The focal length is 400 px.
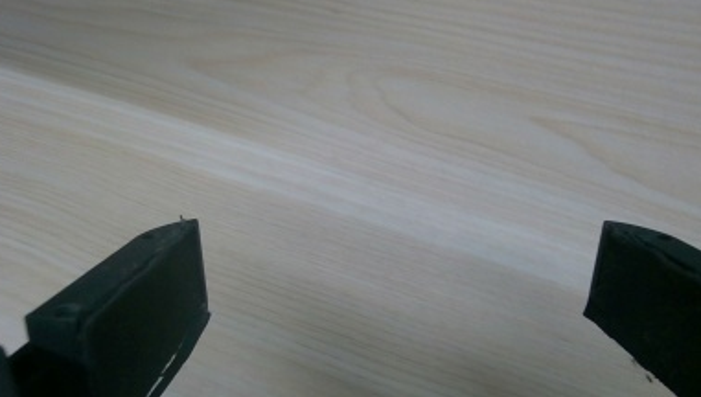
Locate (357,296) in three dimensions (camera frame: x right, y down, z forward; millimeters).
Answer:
(3, 33, 132)

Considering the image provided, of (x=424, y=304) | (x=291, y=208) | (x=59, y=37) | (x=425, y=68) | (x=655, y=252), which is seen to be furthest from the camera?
(x=59, y=37)

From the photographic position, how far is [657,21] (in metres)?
0.19

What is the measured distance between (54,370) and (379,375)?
86 millimetres

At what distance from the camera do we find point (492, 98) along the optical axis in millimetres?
173

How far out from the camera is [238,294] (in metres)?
0.13

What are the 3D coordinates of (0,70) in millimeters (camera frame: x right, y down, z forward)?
(-168, -61, 197)

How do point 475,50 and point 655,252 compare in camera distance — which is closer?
point 655,252

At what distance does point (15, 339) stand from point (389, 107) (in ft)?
0.50

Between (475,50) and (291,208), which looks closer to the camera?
(291,208)

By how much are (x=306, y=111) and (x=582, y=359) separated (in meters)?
0.14

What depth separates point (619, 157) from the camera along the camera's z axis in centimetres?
15.4

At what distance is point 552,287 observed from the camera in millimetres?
130

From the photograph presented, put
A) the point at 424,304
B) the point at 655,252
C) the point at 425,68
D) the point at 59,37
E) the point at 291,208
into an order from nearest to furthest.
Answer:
1. the point at 655,252
2. the point at 424,304
3. the point at 291,208
4. the point at 425,68
5. the point at 59,37

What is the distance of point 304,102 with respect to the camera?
0.18 meters

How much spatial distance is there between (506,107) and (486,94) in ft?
0.04

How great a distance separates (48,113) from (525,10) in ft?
0.76

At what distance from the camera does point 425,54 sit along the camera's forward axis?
18.9 centimetres

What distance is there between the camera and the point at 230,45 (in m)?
0.20

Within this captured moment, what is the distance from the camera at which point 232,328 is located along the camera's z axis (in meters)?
0.13

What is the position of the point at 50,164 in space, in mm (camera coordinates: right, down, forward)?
(-123, -14, 167)

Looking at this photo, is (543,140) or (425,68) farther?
(425,68)

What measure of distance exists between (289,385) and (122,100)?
0.15m
